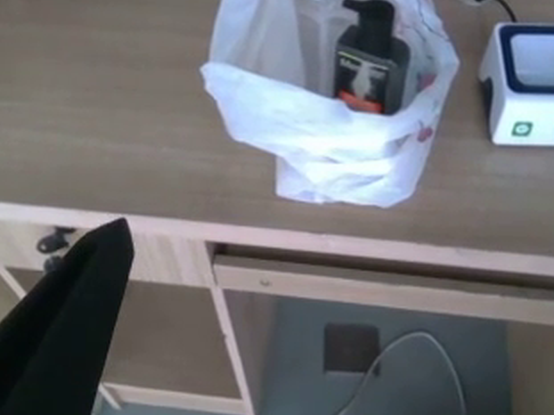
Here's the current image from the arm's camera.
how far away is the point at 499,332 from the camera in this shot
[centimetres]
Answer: approx. 123.9 centimetres
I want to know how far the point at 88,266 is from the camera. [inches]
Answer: approx. 4.3 inches
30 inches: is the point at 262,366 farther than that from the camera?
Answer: yes
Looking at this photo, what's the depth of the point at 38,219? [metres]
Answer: approx. 0.574 metres
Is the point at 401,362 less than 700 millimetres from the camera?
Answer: no
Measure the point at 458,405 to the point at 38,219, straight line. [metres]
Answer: approx. 0.898 metres
